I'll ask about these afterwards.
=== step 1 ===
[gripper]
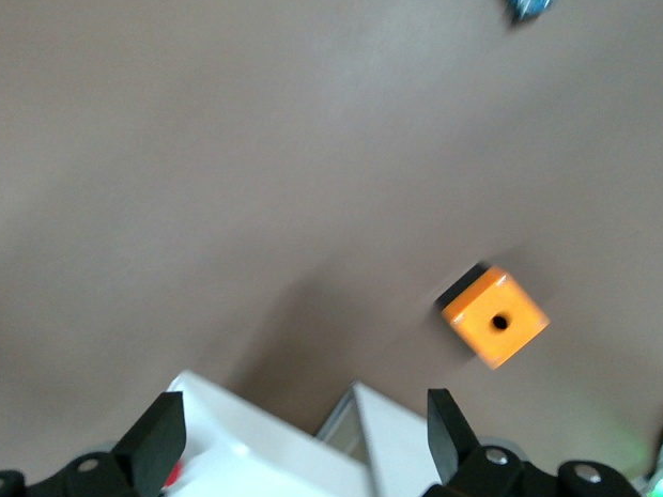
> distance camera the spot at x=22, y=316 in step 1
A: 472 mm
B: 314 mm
A: 472 mm
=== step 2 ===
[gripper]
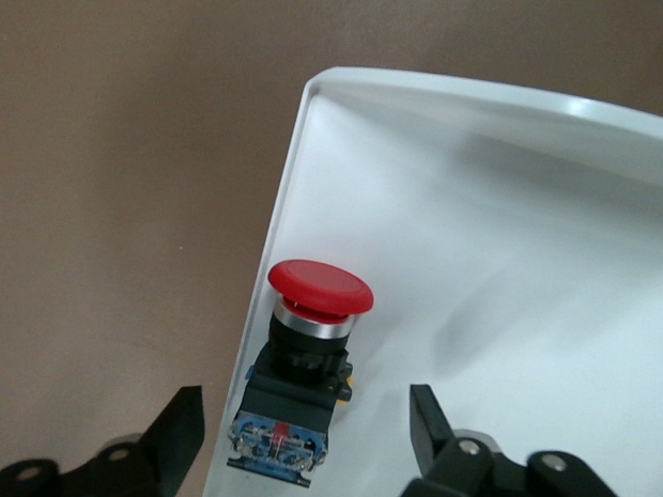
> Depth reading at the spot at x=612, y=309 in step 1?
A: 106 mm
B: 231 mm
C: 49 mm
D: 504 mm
D: 504 mm
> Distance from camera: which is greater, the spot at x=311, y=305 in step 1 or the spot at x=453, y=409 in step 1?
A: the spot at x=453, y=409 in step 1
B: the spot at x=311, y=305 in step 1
B: the spot at x=311, y=305 in step 1
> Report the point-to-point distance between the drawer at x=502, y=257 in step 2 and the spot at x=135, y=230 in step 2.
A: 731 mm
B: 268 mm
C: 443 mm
B: 268 mm
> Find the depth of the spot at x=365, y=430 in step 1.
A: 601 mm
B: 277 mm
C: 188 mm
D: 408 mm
D: 408 mm
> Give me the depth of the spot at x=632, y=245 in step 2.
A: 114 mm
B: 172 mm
B: 172 mm
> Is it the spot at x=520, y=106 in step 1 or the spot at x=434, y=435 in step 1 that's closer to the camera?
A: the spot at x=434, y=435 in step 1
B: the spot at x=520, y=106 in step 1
A: the spot at x=434, y=435 in step 1
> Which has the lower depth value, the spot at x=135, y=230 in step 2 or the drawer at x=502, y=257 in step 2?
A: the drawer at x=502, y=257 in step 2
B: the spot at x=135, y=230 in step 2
A: the drawer at x=502, y=257 in step 2
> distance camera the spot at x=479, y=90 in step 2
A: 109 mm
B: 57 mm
A: 109 mm
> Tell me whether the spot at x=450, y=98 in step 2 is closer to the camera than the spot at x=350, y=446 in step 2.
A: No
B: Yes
B: Yes
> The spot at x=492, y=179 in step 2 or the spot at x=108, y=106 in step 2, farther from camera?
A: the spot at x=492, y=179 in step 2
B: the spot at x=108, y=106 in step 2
B: the spot at x=108, y=106 in step 2
